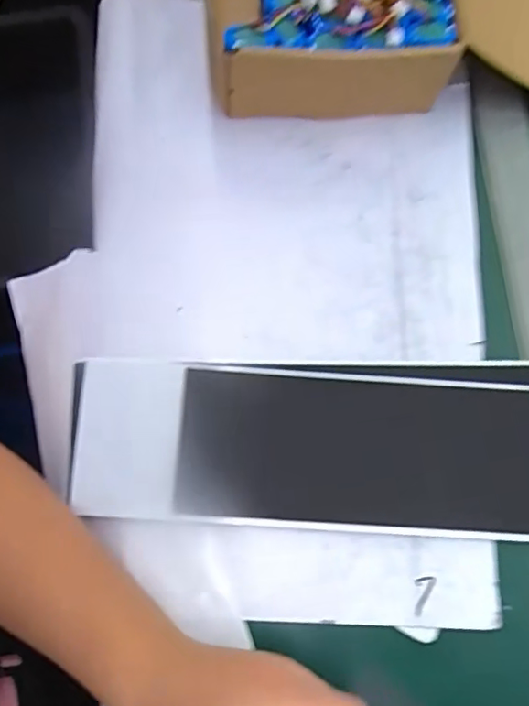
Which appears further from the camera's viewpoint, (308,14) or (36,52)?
(36,52)

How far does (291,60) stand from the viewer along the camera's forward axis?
389 millimetres

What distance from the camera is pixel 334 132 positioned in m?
0.450

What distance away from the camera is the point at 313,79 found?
40.2cm

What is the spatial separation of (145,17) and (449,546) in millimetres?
462

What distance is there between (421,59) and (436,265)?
0.470ft

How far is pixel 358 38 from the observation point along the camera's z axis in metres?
0.390

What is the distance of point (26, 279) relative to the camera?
1.402ft

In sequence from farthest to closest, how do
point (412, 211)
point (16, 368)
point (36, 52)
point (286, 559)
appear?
1. point (16, 368)
2. point (36, 52)
3. point (412, 211)
4. point (286, 559)

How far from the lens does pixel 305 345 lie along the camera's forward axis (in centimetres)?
39.6

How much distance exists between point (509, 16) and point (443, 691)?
1.580 feet

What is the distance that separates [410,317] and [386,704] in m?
0.264

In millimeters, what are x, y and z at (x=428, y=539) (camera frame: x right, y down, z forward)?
(111, 127, 366)

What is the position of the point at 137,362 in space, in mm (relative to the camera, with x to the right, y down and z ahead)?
(-90, 7, 383)

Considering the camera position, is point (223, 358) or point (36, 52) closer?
point (223, 358)

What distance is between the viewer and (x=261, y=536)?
35.9cm

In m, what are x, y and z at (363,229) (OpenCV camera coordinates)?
(0.076, -0.094, 0.427)

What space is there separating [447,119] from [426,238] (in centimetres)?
11.1

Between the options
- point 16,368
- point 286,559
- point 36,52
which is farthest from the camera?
point 16,368

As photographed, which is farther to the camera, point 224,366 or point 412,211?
point 412,211

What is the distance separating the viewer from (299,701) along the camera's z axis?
27.4 centimetres

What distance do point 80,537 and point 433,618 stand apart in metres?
0.233

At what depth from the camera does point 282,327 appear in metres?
0.401
